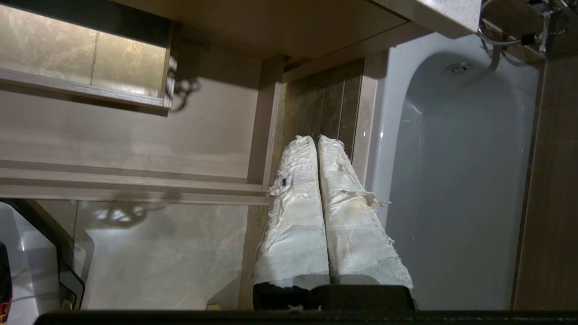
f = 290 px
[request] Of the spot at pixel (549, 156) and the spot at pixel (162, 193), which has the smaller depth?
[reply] the spot at pixel (162, 193)
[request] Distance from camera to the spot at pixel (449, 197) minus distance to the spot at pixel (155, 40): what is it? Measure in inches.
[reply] approx. 11in
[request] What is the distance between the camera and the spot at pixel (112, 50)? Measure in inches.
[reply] approx. 36in
